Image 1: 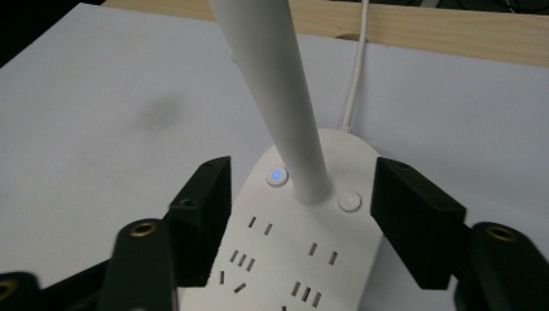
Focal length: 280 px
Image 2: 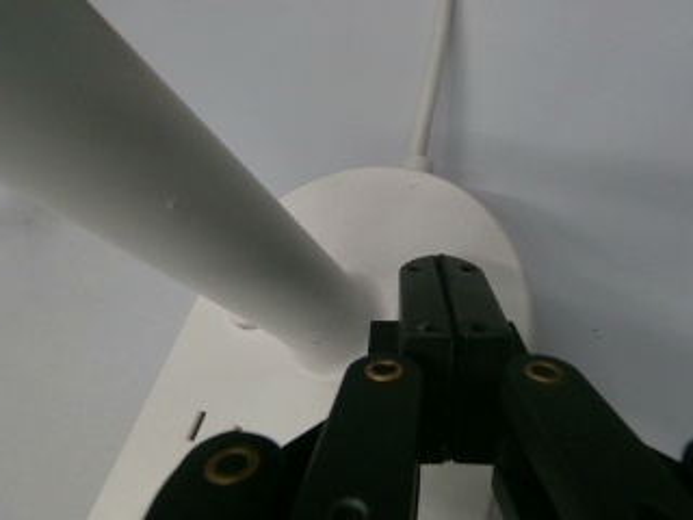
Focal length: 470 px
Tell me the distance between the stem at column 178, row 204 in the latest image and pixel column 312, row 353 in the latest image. 58 mm
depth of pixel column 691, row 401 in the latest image 110 mm
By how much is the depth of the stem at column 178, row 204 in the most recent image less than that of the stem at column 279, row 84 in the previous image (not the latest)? 35 mm
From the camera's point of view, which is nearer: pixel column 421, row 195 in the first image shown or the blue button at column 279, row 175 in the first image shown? pixel column 421, row 195 in the first image shown
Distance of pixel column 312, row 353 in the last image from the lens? 114 mm
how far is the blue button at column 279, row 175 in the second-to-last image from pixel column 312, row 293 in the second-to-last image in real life 77 mm
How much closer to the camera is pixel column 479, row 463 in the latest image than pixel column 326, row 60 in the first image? 213 mm
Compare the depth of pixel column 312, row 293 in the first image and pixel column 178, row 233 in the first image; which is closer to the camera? pixel column 178, row 233 in the first image
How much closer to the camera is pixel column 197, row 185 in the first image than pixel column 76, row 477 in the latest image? 97 mm
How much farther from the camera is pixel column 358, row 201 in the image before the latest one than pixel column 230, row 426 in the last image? 49 mm
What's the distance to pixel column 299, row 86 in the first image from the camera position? 106 mm
